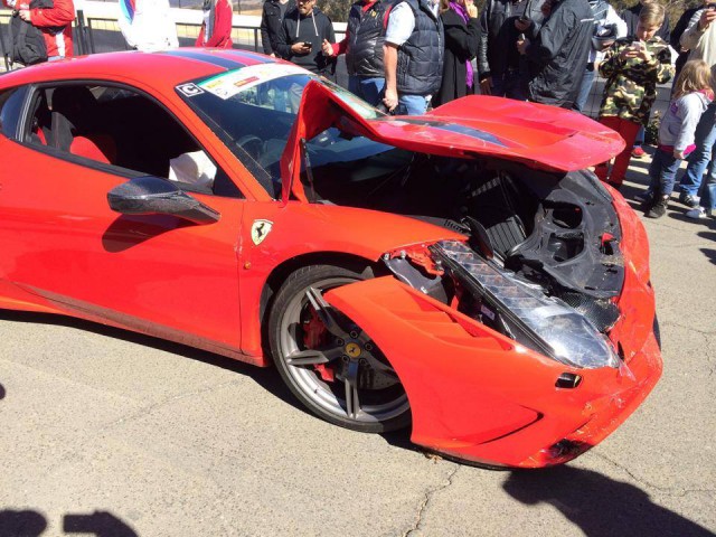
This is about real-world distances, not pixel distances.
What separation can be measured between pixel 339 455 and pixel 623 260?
1474 millimetres

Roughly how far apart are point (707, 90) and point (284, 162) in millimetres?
4535

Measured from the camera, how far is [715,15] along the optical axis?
5.94m

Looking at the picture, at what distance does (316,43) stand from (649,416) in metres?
5.22

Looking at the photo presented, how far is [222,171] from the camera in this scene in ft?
9.42

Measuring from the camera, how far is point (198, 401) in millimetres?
2971

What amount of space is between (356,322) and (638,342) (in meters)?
1.13

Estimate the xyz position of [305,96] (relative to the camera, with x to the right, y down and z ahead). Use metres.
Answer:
(-0.21, -0.70, 2.68)

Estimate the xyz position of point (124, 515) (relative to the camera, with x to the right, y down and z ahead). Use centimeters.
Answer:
(-82, 86, 232)

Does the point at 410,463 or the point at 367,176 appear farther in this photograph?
the point at 367,176

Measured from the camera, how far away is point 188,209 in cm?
272

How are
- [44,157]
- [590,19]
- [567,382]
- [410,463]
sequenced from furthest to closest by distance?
[590,19]
[44,157]
[410,463]
[567,382]

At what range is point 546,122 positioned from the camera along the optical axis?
11.5ft

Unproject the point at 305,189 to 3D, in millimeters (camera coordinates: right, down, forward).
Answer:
(-220, -334, 2803)

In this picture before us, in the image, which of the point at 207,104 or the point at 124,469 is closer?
the point at 124,469

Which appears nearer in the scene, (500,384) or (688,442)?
(500,384)

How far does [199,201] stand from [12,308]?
1440mm

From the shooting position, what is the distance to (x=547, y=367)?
2.17 m

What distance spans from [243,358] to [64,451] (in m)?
0.80

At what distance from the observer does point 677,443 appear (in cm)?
272

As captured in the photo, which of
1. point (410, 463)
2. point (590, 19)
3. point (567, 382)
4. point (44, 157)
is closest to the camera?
point (567, 382)

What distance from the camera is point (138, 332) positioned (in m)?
3.47

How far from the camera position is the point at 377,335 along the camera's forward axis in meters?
2.39
